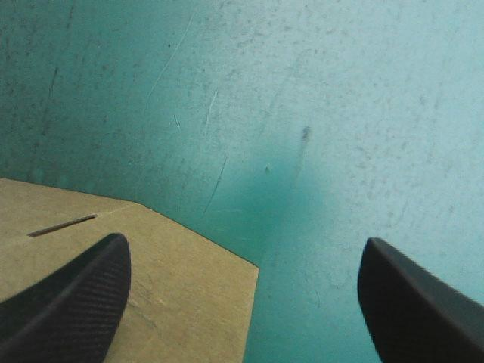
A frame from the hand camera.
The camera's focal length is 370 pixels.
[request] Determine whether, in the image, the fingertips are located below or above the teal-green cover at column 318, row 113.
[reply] below
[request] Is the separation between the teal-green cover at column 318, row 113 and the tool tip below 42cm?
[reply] yes
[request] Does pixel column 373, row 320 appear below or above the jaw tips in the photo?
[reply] below
